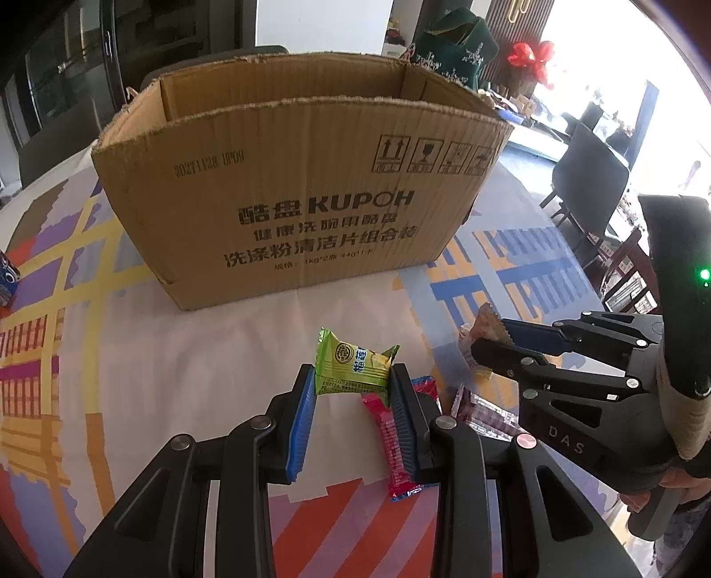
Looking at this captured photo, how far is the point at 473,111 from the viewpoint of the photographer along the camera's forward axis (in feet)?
0.481

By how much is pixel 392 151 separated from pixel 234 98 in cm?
16.3

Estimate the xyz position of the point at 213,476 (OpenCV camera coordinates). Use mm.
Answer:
(-42, 53, 62)

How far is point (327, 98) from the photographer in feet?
0.289

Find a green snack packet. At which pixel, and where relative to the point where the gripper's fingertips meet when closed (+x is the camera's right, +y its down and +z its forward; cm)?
(353, 367), offset (0.1, -0.7, -1.4)

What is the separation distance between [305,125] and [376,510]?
0.728 feet

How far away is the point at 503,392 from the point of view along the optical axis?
0.644ft

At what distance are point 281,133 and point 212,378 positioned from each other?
162 millimetres

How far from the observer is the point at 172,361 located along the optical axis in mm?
171

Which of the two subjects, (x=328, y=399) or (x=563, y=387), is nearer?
(x=563, y=387)

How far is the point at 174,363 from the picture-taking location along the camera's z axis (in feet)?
0.561

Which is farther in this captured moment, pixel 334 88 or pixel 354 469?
pixel 334 88

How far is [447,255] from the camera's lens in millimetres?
258

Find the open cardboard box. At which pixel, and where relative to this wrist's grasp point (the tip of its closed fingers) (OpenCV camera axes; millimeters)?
(302, 191), offset (-25, -91, -1)

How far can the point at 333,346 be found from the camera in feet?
0.396

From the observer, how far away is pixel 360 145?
0.113m

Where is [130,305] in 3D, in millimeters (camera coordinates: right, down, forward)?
(-197, 3, 184)

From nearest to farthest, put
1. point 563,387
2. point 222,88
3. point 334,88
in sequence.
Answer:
1. point 563,387
2. point 222,88
3. point 334,88

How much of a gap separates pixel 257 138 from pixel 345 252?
10.6 centimetres
